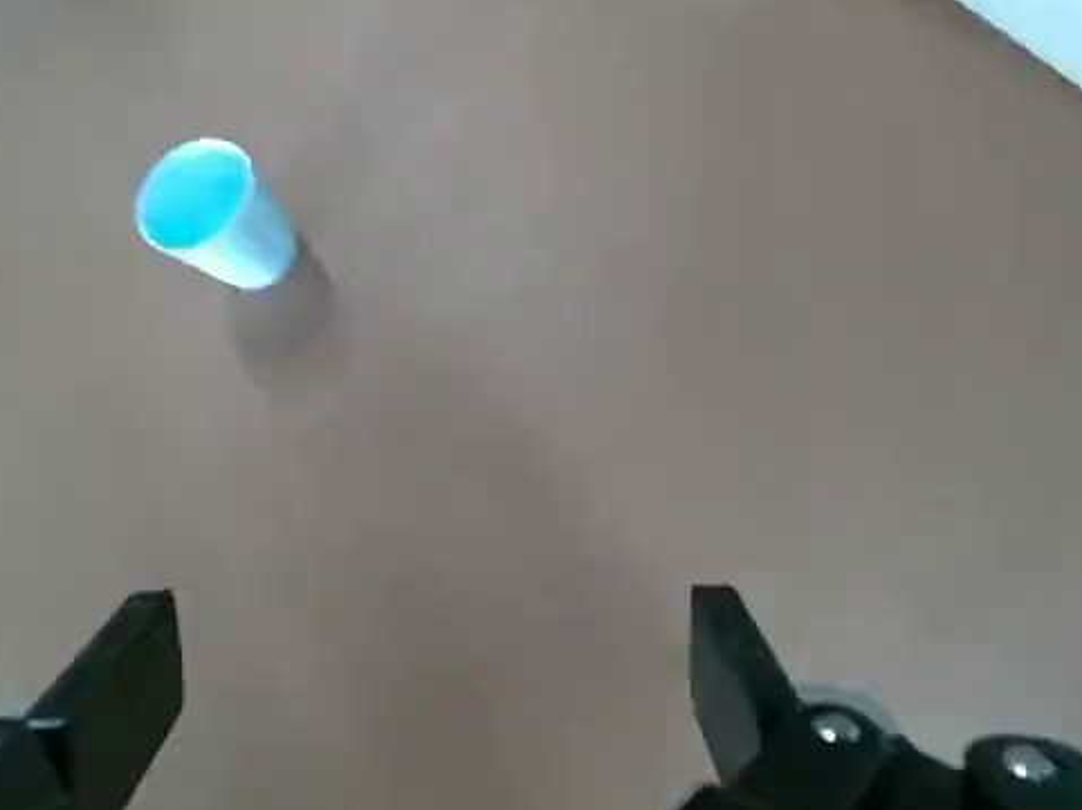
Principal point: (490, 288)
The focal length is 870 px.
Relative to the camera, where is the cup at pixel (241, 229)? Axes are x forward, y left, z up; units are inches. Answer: (20.2, 5.8, 1.4)
